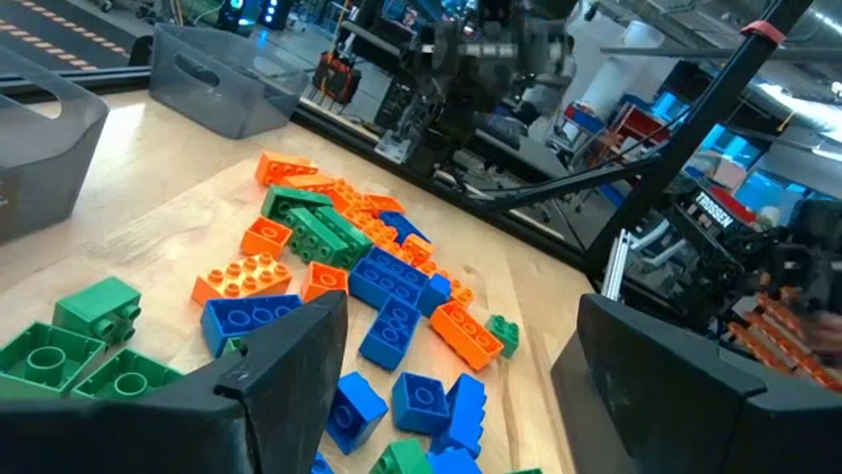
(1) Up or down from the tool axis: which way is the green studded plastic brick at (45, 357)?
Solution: It's down in the gripper's frame.
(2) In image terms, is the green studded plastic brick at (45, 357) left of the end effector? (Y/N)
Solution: Y
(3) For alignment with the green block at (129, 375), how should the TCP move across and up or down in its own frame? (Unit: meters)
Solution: The gripper should go 0.15m to the left and 0.08m down.
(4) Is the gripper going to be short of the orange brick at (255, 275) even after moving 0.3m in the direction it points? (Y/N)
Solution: N
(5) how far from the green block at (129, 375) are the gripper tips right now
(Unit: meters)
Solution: About 0.19m straight-line.
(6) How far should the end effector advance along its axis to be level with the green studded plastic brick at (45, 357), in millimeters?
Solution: I'd say 71mm.
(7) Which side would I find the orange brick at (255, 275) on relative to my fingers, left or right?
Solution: For the orange brick at (255, 275), it's left.
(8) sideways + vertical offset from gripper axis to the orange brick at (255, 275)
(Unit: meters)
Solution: Shift 0.14m to the left and 0.08m down.
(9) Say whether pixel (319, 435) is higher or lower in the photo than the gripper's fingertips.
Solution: Pixel (319, 435) is lower in the photo.
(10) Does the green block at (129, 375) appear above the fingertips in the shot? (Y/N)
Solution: N.
